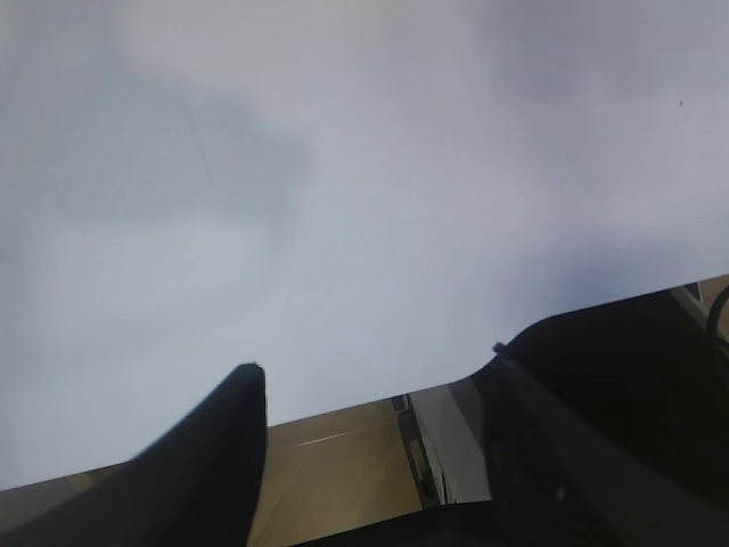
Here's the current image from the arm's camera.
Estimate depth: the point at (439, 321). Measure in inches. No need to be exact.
12 in

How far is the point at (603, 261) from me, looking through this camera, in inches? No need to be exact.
12 in

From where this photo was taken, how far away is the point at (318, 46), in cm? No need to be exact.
29 cm

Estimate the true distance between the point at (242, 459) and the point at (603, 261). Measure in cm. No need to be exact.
26 cm

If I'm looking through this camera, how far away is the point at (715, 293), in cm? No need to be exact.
31 cm

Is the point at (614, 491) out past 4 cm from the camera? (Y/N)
Y

